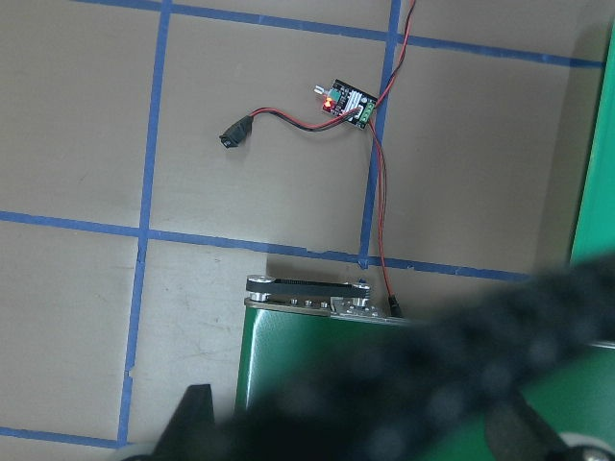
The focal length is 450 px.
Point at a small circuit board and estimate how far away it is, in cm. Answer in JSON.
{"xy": [342, 98], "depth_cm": 46.5}
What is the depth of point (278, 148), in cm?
47.5
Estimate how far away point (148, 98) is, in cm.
46.9
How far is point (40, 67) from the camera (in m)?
0.466
